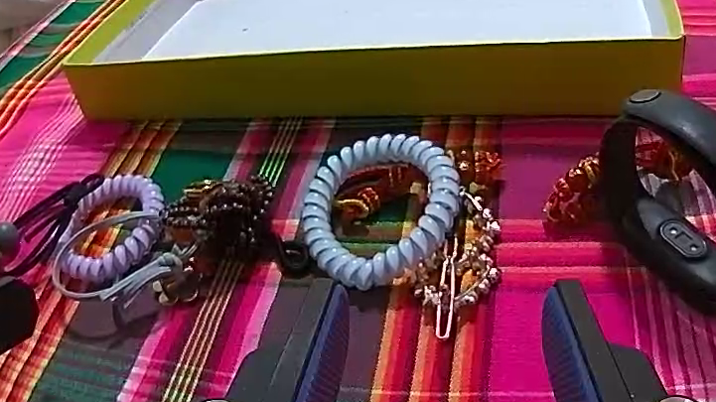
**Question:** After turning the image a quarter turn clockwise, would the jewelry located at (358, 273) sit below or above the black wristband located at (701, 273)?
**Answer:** Above.

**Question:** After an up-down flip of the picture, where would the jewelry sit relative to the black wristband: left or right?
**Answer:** Left.

